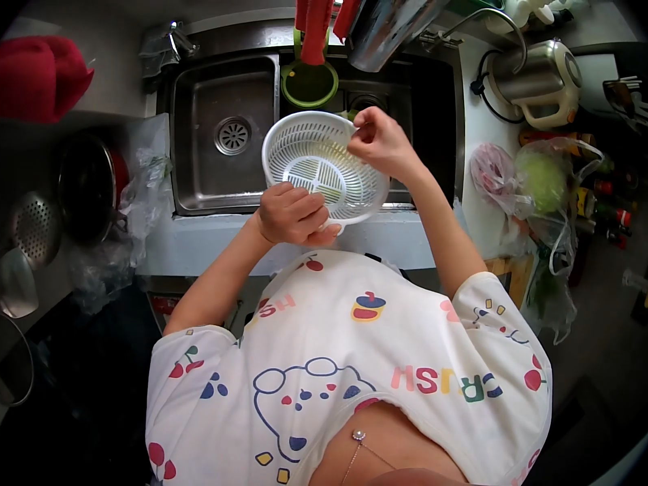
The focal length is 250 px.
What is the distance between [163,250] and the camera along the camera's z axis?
0.494 meters

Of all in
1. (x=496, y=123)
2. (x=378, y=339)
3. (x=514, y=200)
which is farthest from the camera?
(x=496, y=123)

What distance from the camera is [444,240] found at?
0.344 meters

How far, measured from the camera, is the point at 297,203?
11.45 inches

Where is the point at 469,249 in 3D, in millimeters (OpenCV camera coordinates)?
(223, 10, 336)

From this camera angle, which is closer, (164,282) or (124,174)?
(124,174)

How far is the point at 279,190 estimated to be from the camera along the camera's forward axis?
310 millimetres

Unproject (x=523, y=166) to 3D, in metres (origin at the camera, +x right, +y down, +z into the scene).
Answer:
(0.441, -0.168, 0.400)

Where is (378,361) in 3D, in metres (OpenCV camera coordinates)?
(0.056, 0.123, 0.233)

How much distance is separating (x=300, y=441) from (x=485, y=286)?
304 mm

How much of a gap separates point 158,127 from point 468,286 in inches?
26.29

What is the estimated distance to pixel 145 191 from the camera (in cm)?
38.7

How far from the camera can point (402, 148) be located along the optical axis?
1.018 ft

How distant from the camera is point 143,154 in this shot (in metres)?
0.387

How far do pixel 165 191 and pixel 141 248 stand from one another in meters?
0.132

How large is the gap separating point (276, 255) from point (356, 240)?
0.553ft

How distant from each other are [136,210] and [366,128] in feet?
1.533

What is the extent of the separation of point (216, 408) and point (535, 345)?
13.39 inches

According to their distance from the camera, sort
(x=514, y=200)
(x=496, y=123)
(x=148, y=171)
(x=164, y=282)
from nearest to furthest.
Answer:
(x=514, y=200) → (x=148, y=171) → (x=496, y=123) → (x=164, y=282)

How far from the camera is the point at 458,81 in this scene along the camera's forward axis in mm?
419

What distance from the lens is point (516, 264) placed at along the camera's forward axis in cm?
54.1

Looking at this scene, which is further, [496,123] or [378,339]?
[496,123]

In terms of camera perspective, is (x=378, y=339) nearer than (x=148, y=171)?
Yes
